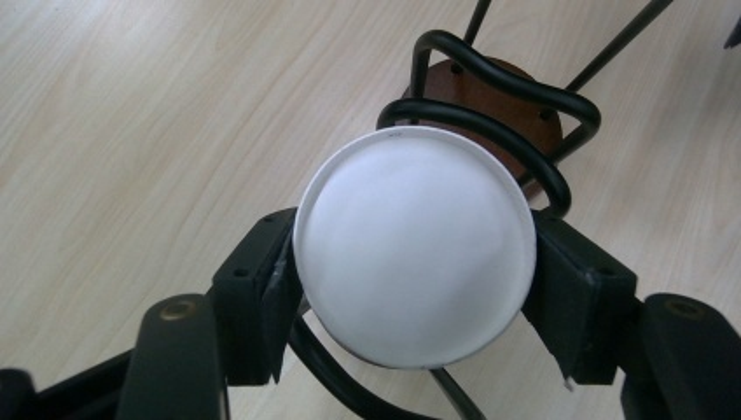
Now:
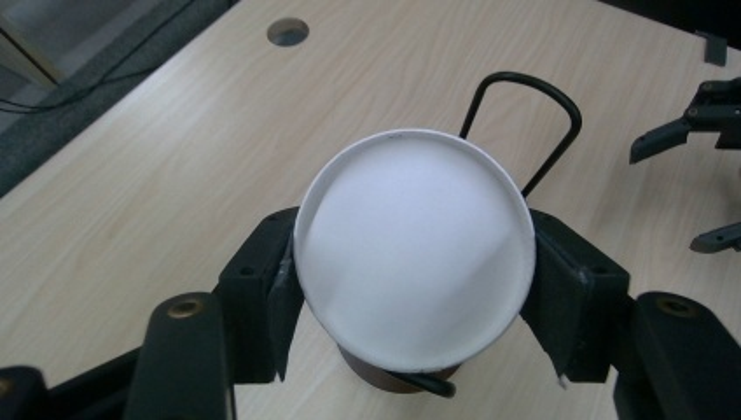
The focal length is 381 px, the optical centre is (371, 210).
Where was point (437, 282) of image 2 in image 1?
moved
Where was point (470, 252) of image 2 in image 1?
moved
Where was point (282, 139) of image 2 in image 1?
[223, 32]
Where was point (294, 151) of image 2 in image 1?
[241, 50]
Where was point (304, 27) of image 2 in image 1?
out of view
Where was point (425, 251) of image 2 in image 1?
moved
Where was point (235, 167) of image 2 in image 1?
[161, 76]
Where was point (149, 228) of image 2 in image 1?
[52, 169]
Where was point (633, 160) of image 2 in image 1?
[733, 39]
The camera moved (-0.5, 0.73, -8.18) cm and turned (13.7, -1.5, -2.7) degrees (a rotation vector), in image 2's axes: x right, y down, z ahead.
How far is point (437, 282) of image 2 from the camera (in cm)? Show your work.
In image 1: it moved, so can't triangulate
Estimated depth ≈ 8.3 cm
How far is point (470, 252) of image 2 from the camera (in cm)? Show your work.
In image 1: it moved, so can't triangulate
Estimated depth ≈ 8.3 cm
